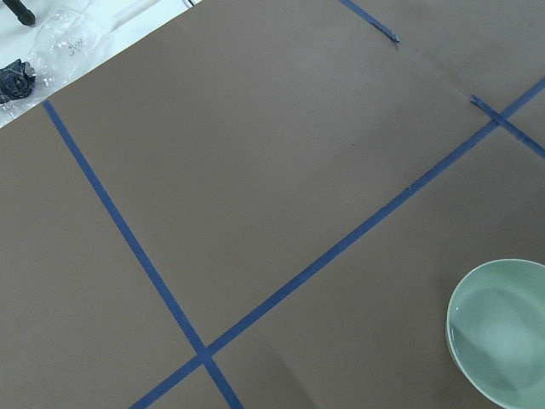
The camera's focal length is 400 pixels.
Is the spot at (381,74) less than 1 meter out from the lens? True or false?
true
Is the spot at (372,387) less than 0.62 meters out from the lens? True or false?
true
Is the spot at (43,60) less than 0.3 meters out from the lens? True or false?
false
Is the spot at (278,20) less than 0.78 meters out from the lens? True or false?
true
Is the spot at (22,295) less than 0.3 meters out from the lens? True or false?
false
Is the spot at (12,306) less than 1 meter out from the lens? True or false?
true
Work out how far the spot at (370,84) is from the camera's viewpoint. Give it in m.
0.473 meters
